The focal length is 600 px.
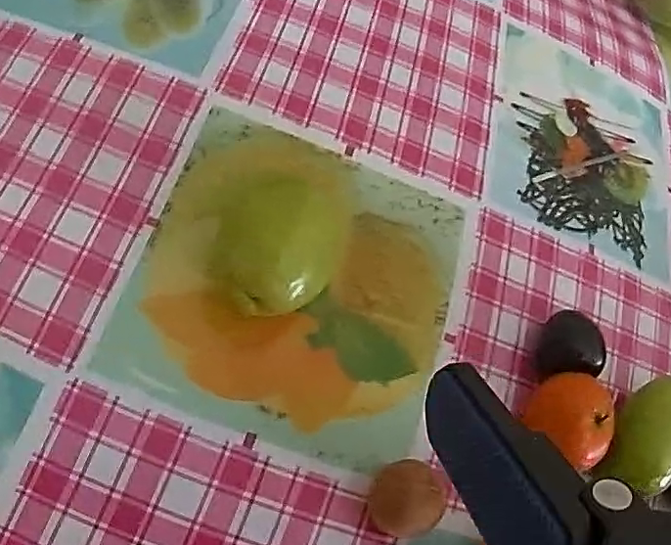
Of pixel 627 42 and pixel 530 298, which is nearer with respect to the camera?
pixel 530 298

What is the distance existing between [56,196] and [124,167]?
27mm

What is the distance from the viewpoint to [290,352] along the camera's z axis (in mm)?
201

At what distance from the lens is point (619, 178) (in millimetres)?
282

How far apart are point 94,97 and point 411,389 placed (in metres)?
0.162

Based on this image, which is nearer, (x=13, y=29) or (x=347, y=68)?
(x=13, y=29)

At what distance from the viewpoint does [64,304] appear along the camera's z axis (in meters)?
0.182

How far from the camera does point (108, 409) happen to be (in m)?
0.176

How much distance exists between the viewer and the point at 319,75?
0.812 feet

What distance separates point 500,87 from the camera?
27.8 centimetres

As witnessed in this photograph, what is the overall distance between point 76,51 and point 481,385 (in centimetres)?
20.1

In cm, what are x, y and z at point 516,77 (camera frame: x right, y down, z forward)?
(9.5, -9.3, 28.4)

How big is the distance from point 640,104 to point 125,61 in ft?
0.921

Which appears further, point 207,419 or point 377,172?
point 377,172

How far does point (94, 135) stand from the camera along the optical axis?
0.677ft

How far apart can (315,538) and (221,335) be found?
0.075 metres

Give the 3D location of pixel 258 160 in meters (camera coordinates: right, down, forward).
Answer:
(-0.029, -0.042, 0.223)

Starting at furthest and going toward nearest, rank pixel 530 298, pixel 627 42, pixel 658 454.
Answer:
pixel 627 42, pixel 530 298, pixel 658 454

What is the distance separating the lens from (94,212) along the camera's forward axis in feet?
0.646

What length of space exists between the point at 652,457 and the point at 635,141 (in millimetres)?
174

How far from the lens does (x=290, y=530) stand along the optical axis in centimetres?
18.0

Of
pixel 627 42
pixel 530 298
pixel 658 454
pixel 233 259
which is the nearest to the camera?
pixel 233 259

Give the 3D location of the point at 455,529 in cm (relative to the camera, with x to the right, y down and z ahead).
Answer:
(4.6, 9.0, 19.7)
